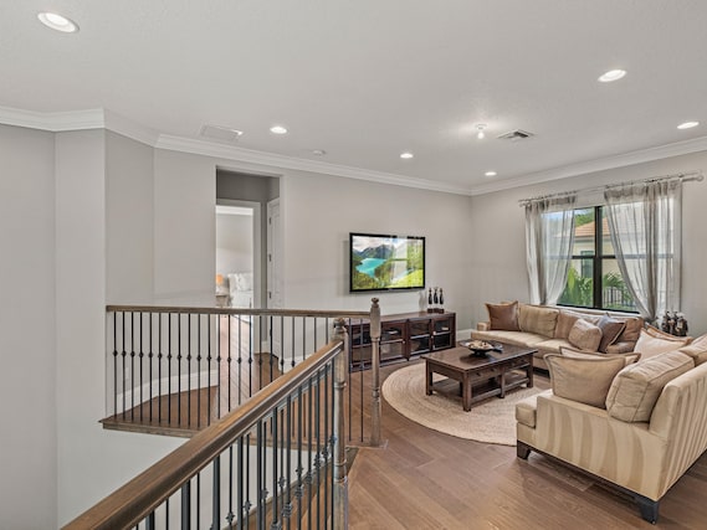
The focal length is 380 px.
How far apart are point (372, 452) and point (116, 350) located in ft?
8.56

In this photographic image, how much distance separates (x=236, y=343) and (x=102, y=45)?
4707mm

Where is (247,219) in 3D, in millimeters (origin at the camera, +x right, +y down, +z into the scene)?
(-2687, -1178, 9849)

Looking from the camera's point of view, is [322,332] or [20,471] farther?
[322,332]

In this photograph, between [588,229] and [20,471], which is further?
[588,229]

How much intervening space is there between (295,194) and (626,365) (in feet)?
12.9

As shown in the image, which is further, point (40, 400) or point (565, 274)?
point (565, 274)

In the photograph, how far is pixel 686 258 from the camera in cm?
418

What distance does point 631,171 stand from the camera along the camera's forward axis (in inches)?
183

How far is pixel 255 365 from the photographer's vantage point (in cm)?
518

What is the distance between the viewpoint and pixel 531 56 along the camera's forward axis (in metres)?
2.44

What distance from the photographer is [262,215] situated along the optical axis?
576cm

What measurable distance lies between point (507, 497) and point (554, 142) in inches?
143

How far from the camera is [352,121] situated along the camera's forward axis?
3599mm

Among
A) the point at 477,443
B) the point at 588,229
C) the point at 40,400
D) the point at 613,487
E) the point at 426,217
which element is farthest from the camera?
the point at 426,217

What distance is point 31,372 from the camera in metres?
3.57

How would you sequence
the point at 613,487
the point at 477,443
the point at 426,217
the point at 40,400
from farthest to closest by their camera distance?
the point at 426,217 > the point at 40,400 > the point at 477,443 > the point at 613,487

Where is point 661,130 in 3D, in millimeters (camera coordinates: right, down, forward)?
(3159, -1375, 3762)

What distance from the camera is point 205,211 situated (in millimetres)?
4415

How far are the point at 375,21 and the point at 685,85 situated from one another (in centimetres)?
247

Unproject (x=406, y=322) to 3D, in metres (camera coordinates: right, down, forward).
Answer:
(0.77, 0.81, 5.37)

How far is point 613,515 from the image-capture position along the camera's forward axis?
84.8 inches

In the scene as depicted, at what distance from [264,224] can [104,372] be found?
2.88 meters
